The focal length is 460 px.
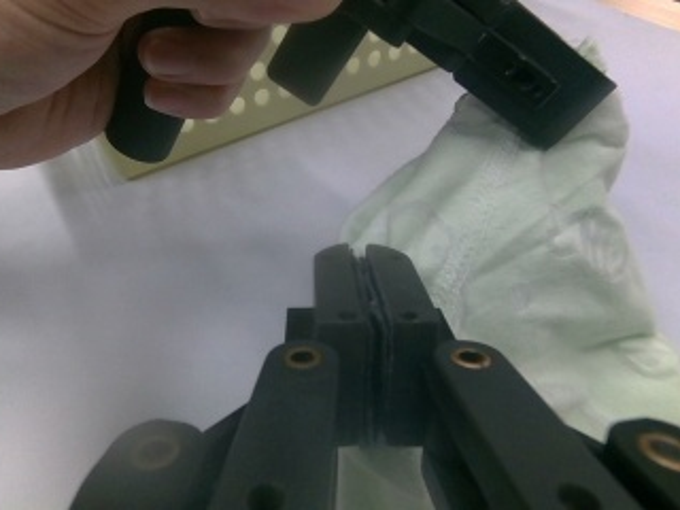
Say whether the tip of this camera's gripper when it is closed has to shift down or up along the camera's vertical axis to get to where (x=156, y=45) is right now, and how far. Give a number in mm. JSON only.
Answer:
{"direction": "up", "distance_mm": 65}

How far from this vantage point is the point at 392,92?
0.299 metres

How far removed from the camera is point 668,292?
19.0 centimetres

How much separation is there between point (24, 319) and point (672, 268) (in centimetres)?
27.6

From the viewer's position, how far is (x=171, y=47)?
5.04 inches

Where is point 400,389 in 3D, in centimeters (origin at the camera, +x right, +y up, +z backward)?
(1.0, -2.3, -7.8)

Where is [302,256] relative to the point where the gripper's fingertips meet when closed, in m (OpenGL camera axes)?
(-0.020, 0.006, -0.098)

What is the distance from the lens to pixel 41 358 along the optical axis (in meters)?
0.181

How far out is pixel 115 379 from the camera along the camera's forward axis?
0.174 metres

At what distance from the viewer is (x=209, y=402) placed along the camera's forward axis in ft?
0.547

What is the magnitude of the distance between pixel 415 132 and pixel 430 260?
16.4cm

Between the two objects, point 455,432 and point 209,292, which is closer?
point 455,432

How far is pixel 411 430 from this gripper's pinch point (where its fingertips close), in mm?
42

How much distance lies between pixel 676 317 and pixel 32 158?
24.0 cm

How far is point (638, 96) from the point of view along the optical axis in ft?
0.922

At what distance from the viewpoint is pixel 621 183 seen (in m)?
0.232

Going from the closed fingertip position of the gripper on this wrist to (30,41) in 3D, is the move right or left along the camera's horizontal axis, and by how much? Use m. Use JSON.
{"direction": "left", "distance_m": 0.073}

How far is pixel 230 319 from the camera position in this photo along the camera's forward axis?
7.47 inches

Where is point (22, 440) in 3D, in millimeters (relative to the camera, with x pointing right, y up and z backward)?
(-114, -67, -159)

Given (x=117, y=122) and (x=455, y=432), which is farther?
(x=117, y=122)

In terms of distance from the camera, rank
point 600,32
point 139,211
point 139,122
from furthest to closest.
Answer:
point 600,32
point 139,211
point 139,122

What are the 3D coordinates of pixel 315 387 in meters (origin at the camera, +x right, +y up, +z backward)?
(-0.003, -0.018, -0.063)

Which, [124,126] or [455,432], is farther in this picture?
[124,126]

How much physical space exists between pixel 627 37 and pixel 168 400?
37.1 cm

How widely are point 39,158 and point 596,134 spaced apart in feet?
0.554

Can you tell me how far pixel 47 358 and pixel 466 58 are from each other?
18.8cm

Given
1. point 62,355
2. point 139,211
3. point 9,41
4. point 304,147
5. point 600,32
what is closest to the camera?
point 9,41
